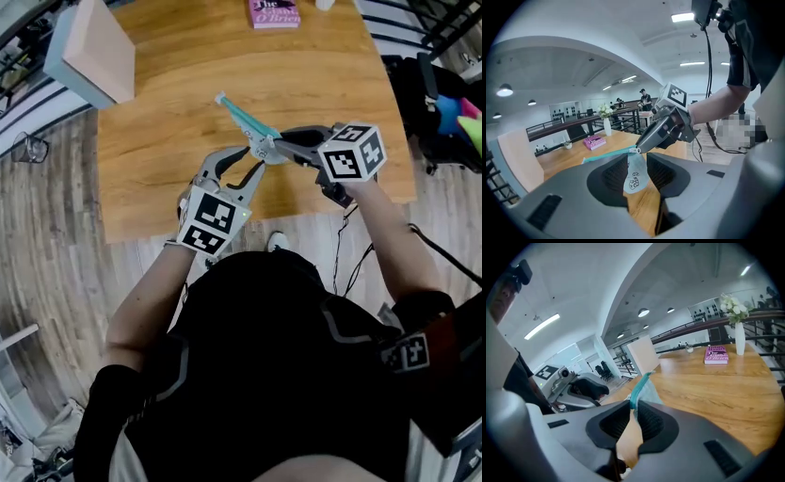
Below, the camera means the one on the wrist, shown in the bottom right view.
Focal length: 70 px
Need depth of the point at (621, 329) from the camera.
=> About 492.3 centimeters
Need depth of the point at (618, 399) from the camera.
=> About 50.0 centimeters
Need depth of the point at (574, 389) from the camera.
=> About 13.6 centimeters
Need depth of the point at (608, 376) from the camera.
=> About 400.4 centimeters
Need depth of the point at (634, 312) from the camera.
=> About 383.7 centimeters
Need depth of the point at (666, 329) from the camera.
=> About 533.4 centimeters
